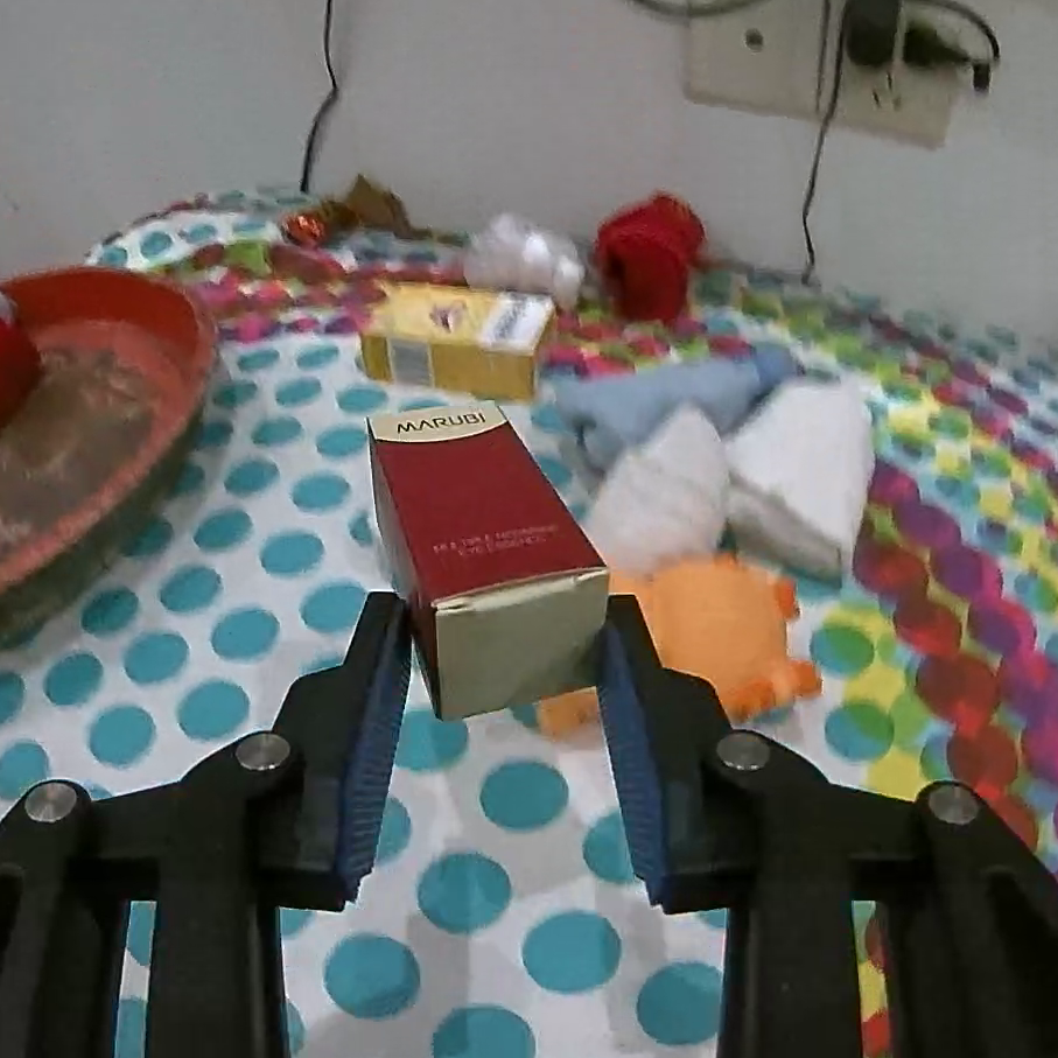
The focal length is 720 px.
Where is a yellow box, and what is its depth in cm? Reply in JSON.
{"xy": [435, 338], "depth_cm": 33.4}
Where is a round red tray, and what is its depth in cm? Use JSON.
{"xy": [34, 502], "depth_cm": 28.2}
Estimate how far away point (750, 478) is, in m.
0.244
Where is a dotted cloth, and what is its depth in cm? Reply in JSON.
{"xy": [559, 965], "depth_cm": 14.4}
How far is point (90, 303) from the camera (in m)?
0.412
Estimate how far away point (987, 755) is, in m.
0.178
